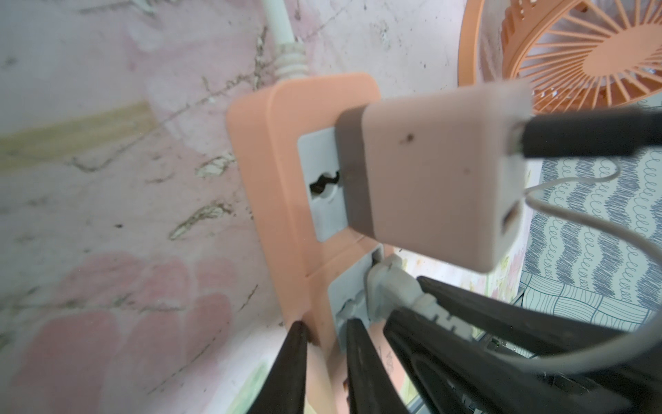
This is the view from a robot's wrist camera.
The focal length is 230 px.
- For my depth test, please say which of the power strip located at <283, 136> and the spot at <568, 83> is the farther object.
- The spot at <568, 83>
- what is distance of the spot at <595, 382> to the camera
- 6.1 cm
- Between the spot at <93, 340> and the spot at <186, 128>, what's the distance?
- 6.5 cm
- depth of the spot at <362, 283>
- 9.7 cm
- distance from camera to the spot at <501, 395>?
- 6.0 cm
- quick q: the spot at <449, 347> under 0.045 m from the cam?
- No
